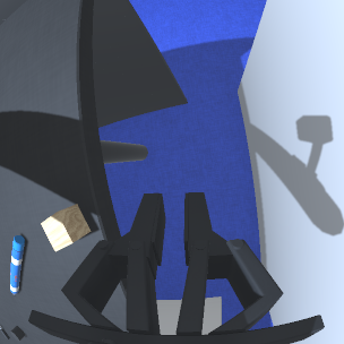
The approach-axis offset between the TCP and the cube at (66, 226) is 0.008 m.
